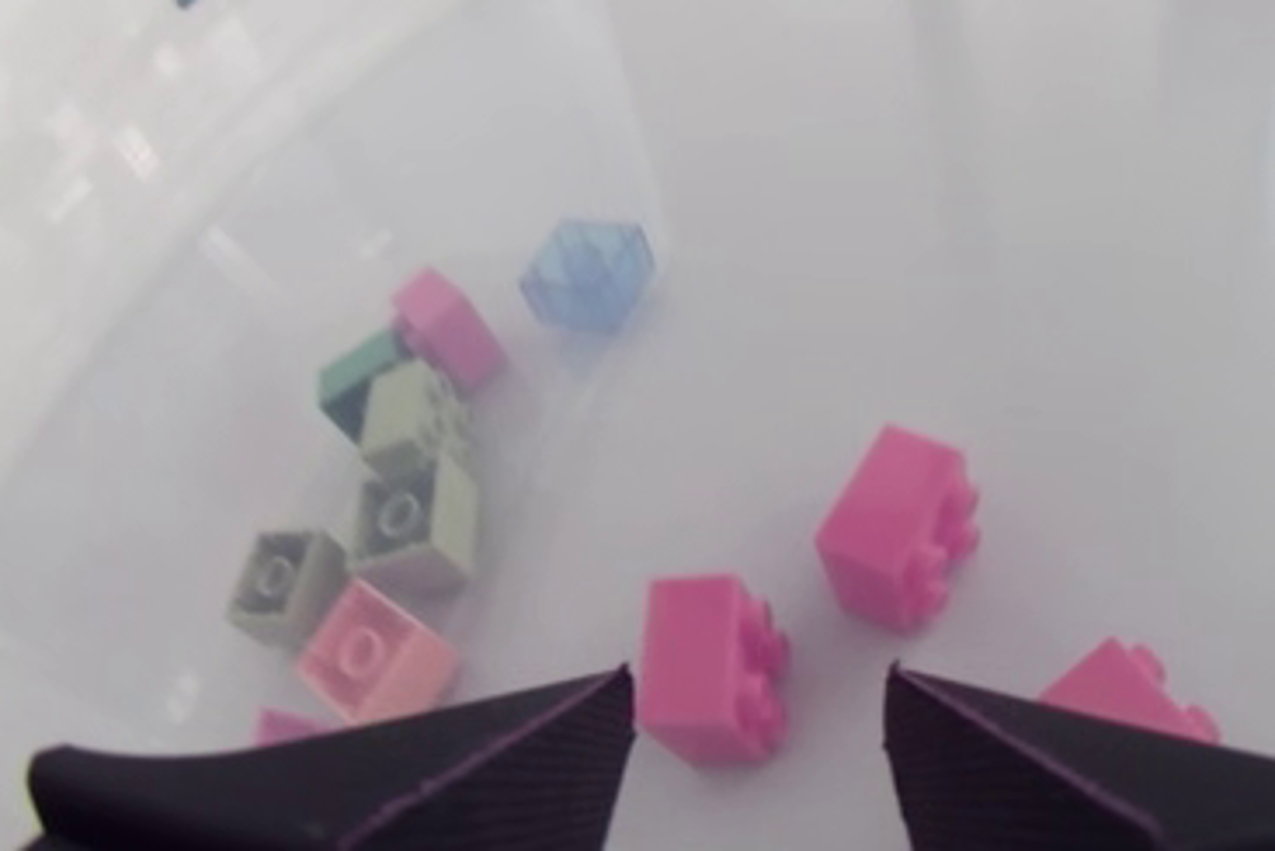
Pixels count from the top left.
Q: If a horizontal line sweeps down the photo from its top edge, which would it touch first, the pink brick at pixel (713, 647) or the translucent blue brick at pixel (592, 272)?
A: the translucent blue brick
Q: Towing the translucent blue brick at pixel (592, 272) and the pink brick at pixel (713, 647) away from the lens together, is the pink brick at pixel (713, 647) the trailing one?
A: yes
